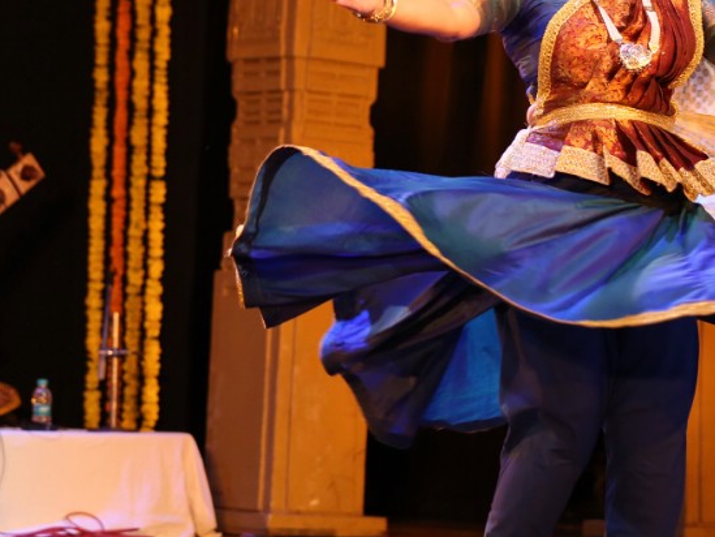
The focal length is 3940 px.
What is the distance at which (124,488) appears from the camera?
12543 mm

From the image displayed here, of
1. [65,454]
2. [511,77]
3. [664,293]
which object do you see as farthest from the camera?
[511,77]

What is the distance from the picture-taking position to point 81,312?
14.5 metres

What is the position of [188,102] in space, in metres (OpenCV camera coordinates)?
(-0.62, -0.60, 14.35)

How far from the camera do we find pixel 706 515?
13.4 metres

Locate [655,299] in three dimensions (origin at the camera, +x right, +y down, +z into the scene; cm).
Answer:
(45, 5, 600)

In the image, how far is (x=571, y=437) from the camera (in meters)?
6.38

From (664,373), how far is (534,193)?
0.39m

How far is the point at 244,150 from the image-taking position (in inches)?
538

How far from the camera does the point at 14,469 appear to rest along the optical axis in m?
12.1

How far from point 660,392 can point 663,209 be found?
0.30 meters

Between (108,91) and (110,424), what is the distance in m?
1.61

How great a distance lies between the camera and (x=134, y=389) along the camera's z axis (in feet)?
46.7

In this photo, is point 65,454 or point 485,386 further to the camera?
point 65,454

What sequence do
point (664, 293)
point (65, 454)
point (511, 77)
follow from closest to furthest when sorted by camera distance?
point (664, 293), point (65, 454), point (511, 77)

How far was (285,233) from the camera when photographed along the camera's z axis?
6342mm

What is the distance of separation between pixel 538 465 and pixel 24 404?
8.59 metres

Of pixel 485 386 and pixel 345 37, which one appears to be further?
pixel 345 37

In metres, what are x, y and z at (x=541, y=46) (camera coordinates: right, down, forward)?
(0.31, -0.37, 6.64)

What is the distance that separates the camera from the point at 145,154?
47.1 ft

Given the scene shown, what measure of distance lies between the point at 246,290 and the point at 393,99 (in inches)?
339

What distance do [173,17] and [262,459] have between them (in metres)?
1.92
